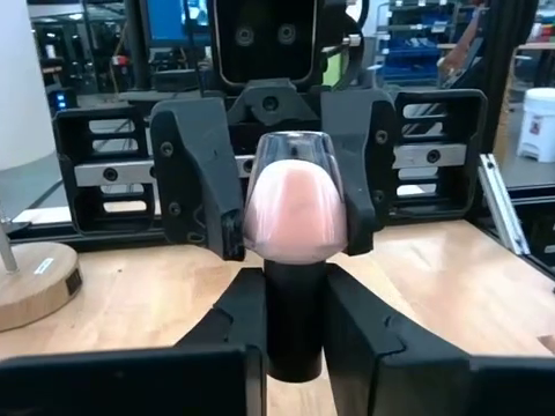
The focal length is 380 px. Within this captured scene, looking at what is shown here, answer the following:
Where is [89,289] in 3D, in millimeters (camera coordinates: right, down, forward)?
(-226, 98, 436)

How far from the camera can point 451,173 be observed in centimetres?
18.2

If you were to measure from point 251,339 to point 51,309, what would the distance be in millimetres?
418

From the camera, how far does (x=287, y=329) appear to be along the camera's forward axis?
0.09 meters

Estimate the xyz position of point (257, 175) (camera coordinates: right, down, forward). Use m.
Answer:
(-0.005, -0.008, 0.095)

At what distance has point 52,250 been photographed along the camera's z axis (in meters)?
0.46

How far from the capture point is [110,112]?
0.15 metres

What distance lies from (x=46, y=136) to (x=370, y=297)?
392mm

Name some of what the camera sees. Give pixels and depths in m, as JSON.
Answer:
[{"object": "pink nail polish bottle", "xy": [294, 214], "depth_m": 0.088}]

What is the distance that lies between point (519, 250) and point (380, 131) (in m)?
0.45

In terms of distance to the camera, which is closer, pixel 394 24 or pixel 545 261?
pixel 545 261

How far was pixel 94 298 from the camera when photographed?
420 millimetres

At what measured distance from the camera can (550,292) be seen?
0.42m

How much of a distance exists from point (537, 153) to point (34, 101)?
3641 millimetres

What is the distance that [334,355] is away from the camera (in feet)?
0.27

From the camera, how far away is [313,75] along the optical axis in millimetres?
183

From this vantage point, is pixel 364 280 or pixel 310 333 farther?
pixel 364 280

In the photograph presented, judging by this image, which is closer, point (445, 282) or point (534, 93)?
point (445, 282)
